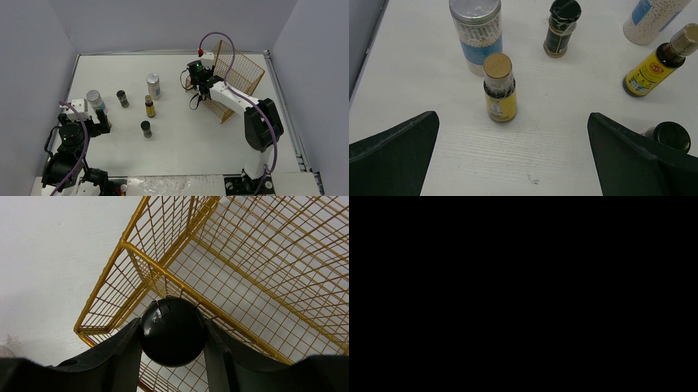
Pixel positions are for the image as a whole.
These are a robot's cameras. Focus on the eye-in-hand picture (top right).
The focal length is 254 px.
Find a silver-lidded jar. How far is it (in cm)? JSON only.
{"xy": [475, 26], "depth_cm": 27.9}
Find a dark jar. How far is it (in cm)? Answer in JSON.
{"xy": [671, 136], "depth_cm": 27.4}
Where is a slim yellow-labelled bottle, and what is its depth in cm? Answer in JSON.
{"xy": [499, 90], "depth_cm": 27.4}
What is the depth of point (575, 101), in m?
0.395
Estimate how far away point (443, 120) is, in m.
0.375
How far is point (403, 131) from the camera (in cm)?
10.8
